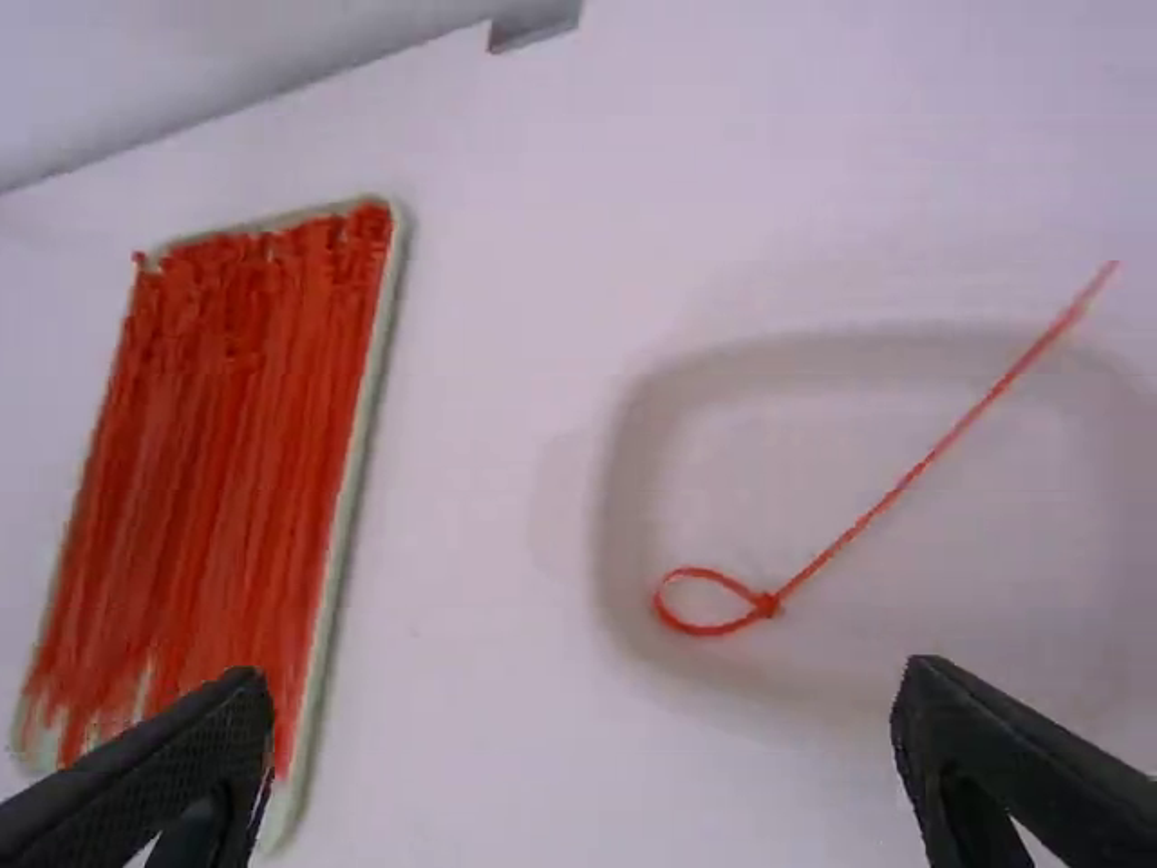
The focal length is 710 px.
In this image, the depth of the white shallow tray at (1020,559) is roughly 24.3 cm.
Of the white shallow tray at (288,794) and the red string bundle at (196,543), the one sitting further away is the red string bundle.
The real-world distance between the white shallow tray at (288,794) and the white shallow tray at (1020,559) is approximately 34.6 cm.
